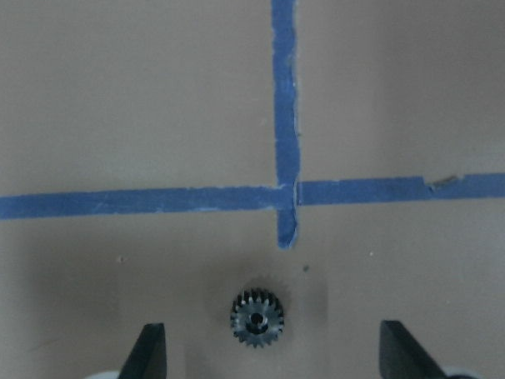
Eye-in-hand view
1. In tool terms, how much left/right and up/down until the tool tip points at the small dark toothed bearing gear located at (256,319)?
left: 6 mm and up: 6 mm
